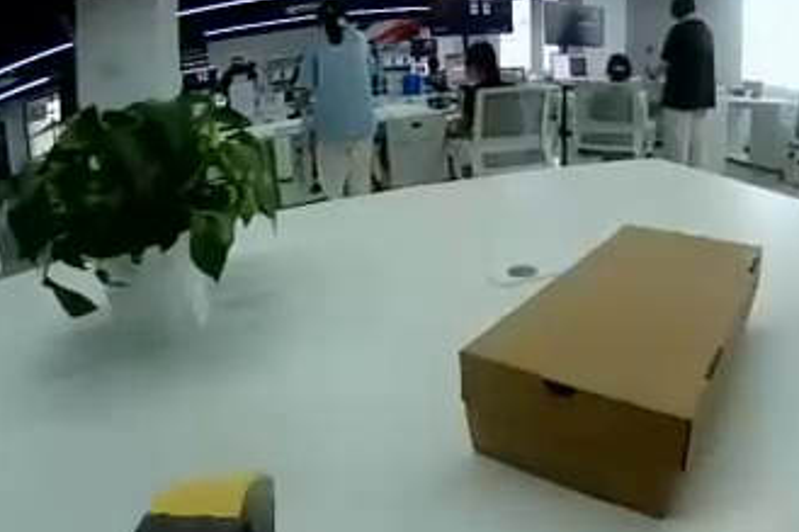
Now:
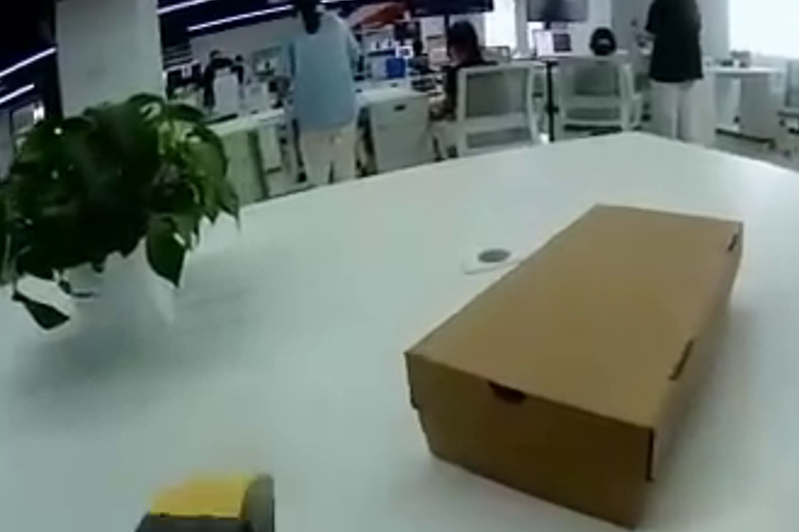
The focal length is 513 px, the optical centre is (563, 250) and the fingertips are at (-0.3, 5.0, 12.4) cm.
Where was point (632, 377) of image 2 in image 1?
[671, 376]
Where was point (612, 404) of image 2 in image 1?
[654, 398]
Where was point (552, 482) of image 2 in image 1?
[588, 473]
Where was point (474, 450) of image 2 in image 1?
[516, 443]
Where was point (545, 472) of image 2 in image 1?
[582, 464]
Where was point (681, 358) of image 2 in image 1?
[712, 362]
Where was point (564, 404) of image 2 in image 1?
[611, 398]
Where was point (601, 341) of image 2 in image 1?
[640, 346]
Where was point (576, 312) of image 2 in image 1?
[616, 320]
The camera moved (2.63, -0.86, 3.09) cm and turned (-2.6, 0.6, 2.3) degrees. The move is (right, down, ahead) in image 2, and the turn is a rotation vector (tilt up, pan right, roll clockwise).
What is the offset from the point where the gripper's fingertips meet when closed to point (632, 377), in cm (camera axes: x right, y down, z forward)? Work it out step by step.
Same point in image 1: (671, 376)
Lens distortion: small
With the camera's turn undone = (671, 376) rotated by (2.6, -0.6, -2.3) degrees = (669, 347)
Shift in x = 669 - 632 = 37 px
Pixels from centre = 669 - 563 = 106 px
Depth = (focal length · move right - pixels from centre · move ahead) / shift = (513 · 2.63 - 106 · 3.09) / 37 = (1349.19 - 327.54) / 37 = 1021.65 / 37 = 27.6 cm
Right of the camera ≈ 3.8 cm
Down from the camera ≈ 7.0 cm
From the fingertips = (right, down, depth) - fingertips = (3.8, 7.0, 27.6) - (-0.3, 5.0, 12.4) = (4.1, 2.0, 15.2) cm
Between the fingers? no
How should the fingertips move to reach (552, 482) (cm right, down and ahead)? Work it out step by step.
Same point in image 1: (588, 473)
Lens distortion: too large to triangulate
Depth ≈ 28.4 cm
Right of the camera ≈ -0.6 cm
Down from the camera ≈ 13.8 cm
From the fingertips = (right, down, depth) - fingertips = (-0.6, 13.8, 28.4) - (-0.3, 5.0, 12.4) = (-0.3, 8.8, 16.0) cm
Between the fingers? no
